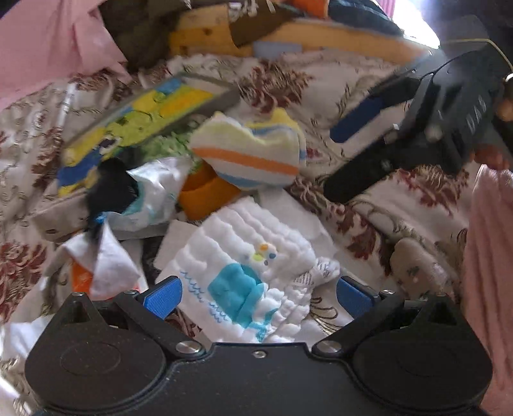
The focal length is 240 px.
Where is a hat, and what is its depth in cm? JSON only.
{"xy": [250, 153], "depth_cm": 22.0}
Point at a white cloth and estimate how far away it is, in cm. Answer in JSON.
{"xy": [247, 282], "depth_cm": 18.4}
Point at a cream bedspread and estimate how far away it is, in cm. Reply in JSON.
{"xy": [384, 208], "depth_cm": 23.3}
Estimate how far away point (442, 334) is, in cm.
5.3
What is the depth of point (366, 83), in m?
0.316
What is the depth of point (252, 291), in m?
0.181
